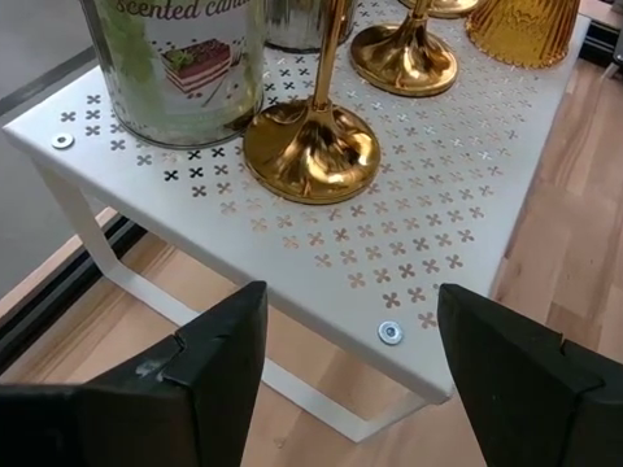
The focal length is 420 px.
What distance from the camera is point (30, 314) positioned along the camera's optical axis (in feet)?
0.97

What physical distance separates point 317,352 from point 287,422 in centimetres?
5.4

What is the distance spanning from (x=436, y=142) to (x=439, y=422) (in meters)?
0.20

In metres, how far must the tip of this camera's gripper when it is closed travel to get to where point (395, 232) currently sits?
0.09

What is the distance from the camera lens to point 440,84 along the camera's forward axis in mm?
244

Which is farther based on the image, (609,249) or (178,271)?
(609,249)

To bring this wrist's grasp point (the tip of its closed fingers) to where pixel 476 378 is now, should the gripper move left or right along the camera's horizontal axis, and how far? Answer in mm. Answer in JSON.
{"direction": "right", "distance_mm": 22}

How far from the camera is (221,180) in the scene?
0.20m

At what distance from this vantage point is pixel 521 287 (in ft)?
1.19

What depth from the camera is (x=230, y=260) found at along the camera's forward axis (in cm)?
17.4

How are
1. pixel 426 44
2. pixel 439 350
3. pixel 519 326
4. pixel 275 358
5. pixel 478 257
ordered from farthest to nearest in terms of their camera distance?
pixel 275 358 → pixel 426 44 → pixel 478 257 → pixel 439 350 → pixel 519 326

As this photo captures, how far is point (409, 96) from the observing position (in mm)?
244

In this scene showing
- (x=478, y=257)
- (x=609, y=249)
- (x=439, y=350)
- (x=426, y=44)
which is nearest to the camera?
(x=439, y=350)

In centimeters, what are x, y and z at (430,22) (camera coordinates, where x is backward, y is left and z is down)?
(-28.7, -8.2, -14.5)

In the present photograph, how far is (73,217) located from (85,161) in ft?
0.30

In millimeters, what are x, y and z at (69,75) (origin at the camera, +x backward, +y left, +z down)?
(-1701, 975, -636)

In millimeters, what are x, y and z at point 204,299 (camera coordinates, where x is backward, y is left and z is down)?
(-332, 84, 52)

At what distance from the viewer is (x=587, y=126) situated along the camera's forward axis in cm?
49.6

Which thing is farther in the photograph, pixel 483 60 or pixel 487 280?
pixel 483 60

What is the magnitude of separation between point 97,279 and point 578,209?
1.485 ft

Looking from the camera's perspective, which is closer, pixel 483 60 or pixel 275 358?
pixel 483 60

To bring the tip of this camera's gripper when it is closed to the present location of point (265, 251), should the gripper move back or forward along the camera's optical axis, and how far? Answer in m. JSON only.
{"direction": "forward", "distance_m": 0.069}

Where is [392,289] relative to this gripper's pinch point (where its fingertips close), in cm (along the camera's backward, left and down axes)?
(-6.3, -2.2, 0.3)

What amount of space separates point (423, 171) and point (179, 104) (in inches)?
4.70

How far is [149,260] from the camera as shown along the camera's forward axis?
1.137ft

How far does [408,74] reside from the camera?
0.791 feet

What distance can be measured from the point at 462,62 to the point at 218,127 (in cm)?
16.8
